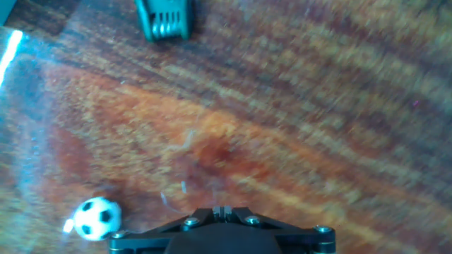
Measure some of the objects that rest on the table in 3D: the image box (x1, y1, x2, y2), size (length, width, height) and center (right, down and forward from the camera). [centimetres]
- small soccer ball: [73, 197, 121, 241], [3.4, 3.1, 3.1], [-10.5, 7.3, 27.1] cm

